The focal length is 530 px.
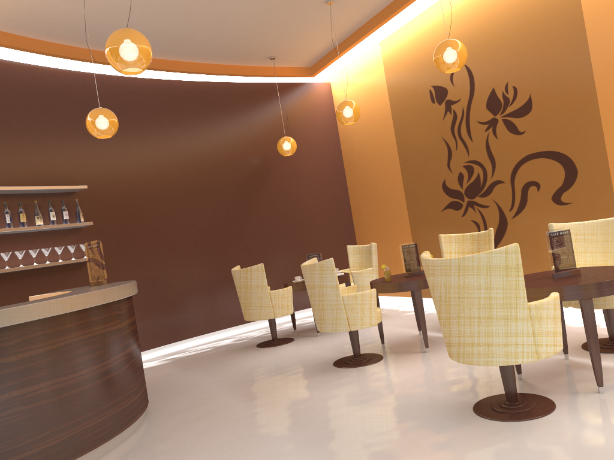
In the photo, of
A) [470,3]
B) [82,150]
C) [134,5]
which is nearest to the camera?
[134,5]

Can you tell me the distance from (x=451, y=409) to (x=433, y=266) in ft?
3.18

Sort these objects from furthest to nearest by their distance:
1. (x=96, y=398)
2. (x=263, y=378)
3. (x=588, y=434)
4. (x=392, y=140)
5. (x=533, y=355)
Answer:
(x=392, y=140), (x=263, y=378), (x=96, y=398), (x=533, y=355), (x=588, y=434)

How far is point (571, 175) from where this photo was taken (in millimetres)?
5321

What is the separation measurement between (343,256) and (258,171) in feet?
6.66

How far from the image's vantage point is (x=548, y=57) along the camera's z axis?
17.6 feet

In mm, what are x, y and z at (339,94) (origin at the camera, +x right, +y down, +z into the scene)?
(539, -2281, 8932)

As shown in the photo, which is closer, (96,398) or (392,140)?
(96,398)

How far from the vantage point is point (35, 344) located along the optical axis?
127 inches

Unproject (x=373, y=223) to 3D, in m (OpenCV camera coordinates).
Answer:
(1.07, -0.11, 8.54)

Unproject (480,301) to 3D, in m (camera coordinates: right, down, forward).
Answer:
(0.96, 0.40, 2.95)

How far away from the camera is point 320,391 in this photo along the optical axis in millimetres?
4237

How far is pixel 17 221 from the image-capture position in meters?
5.95

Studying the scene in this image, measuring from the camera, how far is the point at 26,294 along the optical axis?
592 centimetres

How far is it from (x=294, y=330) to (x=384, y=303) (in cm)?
191

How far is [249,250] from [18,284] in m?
3.23

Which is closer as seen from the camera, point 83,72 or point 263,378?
point 263,378

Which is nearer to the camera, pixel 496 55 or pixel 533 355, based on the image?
pixel 533 355

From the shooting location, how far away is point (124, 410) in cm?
379

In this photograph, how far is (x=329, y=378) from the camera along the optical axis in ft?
15.0

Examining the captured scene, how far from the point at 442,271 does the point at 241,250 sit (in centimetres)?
528

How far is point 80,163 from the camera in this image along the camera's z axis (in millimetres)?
6655

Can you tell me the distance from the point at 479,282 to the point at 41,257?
5.13 metres
